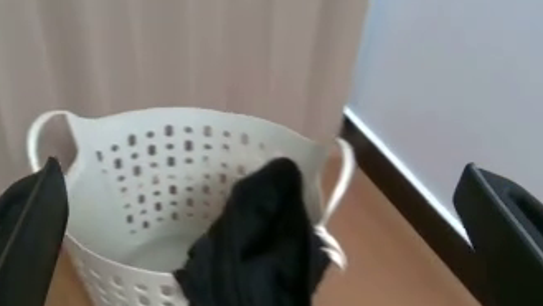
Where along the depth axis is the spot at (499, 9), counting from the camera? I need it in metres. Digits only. 0.932
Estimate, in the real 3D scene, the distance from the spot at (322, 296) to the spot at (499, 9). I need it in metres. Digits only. 0.589
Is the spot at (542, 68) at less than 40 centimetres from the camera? No.
